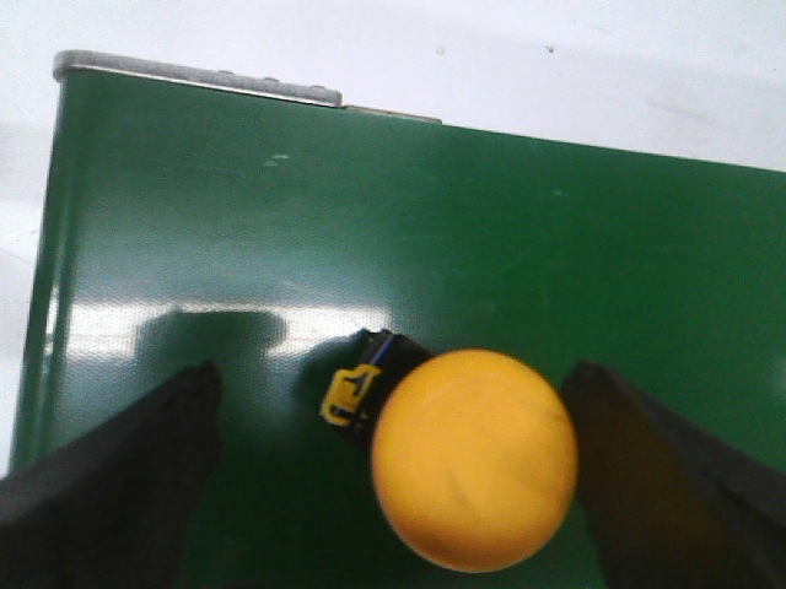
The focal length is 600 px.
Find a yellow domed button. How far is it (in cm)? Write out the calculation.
Pixel: (473, 448)
Opposite edges: (372, 460), (576, 460)
Apparent size = 576 - 372 = 204 px
Real size ~ 3.9 cm
Distance from the camera = focal length * real size / apparent size = 600 * 3.9 / 204 = 11.5 cm
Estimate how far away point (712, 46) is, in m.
0.308
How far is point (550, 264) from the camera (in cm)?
19.5
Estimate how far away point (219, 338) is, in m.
0.169
